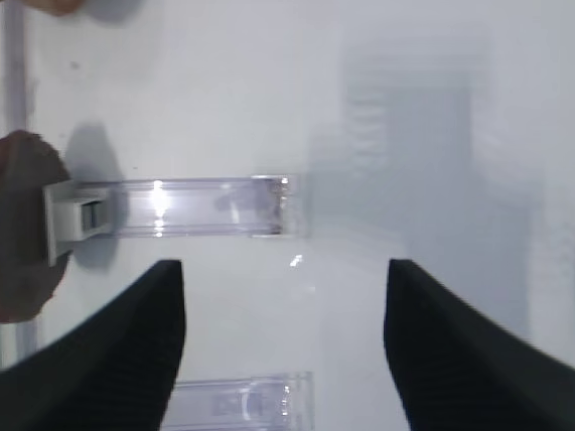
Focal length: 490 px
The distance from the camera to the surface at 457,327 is 8.7 centimeters.
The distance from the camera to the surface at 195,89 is 28.5 centimeters.
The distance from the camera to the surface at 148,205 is 29.6 centimeters.
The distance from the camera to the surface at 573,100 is 28.8 centimeters.
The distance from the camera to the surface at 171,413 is 31.6 centimeters.
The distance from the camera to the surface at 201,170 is 29.3 centimeters.
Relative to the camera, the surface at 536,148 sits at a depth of 29.2 centimeters.
